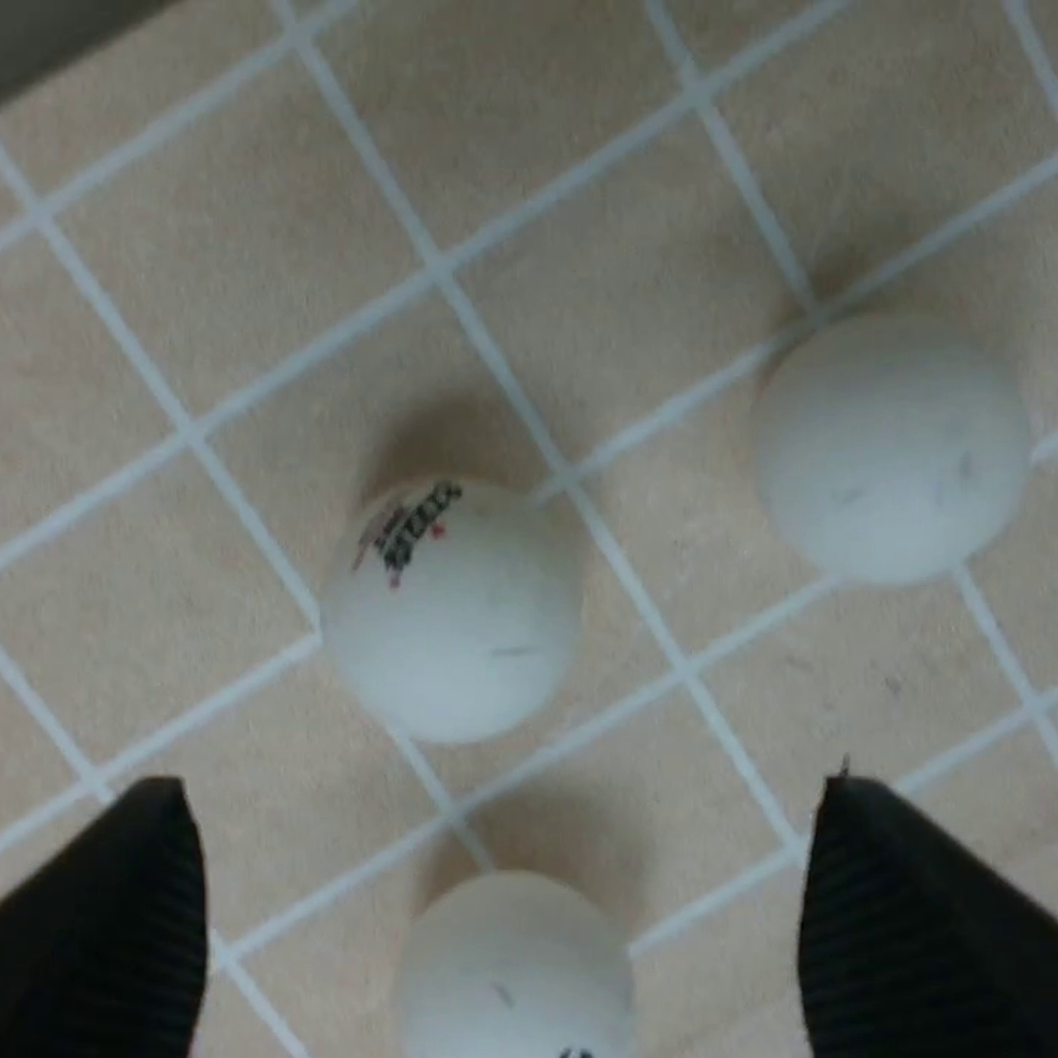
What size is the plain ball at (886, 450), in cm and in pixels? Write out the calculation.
Real span ≈ 3.7 cm
Opposite edges: (757, 450), (1030, 450)
Span in pixels = 1030 - 757 = 273 px
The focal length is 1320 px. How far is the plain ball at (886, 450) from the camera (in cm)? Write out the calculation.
Distance = focal length × real span / span in pixels = 1320 × 3.7 / 273 = 17.9 cm
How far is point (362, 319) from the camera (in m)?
0.211
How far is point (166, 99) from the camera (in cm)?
20.2
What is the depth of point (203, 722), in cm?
22.5
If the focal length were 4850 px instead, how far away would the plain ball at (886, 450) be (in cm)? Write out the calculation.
Distance = focal length × real span / span in pixels = 4850 × 3.7 / 273 = 65.7 cm
